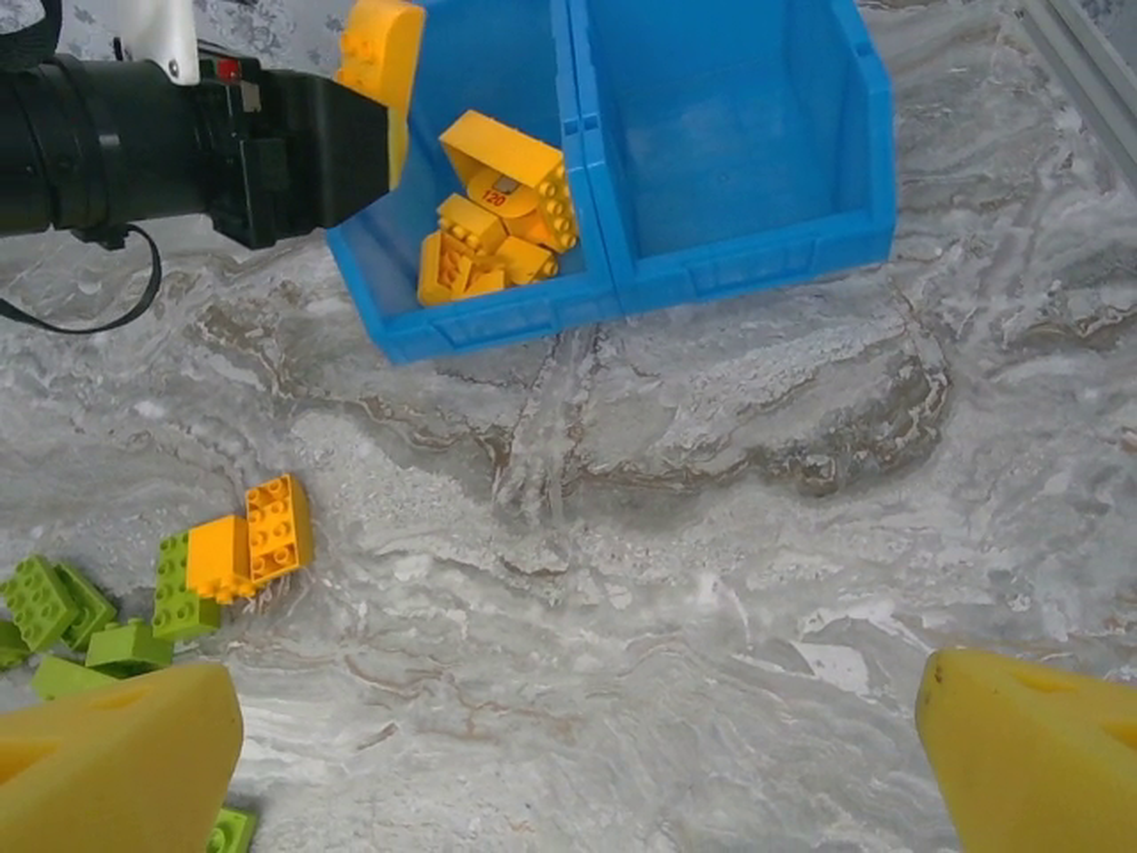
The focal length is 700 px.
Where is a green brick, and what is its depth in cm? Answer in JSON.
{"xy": [38, 599], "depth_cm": 43.6}
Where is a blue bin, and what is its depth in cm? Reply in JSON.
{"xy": [720, 128], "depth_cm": 49.5}
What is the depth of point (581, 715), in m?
0.346
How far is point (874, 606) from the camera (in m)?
0.333
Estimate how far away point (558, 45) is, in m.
0.410
